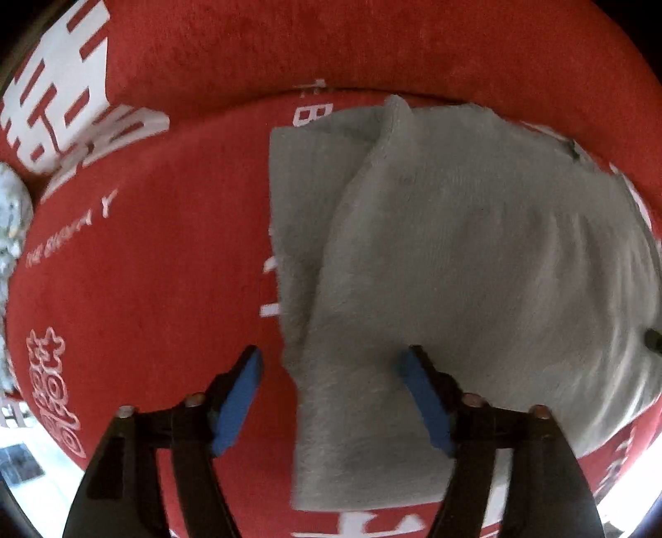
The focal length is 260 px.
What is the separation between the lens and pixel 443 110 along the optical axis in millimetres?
136

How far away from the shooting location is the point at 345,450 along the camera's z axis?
0.115 metres

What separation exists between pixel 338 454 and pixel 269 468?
5.2 centimetres

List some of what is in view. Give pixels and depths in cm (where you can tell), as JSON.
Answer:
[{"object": "grey fleecy garment", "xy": [476, 256], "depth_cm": 12.5}, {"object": "bright floor", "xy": [37, 488]}, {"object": "red cover", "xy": [145, 269], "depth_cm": 14.7}]

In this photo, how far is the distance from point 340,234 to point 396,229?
0.099ft

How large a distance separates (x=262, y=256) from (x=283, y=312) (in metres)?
0.036

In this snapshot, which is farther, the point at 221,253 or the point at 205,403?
the point at 221,253

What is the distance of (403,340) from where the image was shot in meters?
0.126

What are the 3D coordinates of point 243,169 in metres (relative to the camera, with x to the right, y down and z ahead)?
(-0.059, -0.075, 0.152)

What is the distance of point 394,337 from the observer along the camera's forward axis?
12.6cm

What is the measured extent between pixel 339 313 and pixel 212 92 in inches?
8.08

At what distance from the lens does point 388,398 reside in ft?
0.395

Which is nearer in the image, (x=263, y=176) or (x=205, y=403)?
(x=205, y=403)

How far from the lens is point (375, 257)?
12.9 cm

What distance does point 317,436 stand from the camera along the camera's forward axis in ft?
0.386

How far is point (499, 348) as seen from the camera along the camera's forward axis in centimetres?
11.4

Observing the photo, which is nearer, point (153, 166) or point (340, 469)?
point (340, 469)

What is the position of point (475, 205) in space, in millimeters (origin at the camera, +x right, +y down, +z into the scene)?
(83, -44, 126)
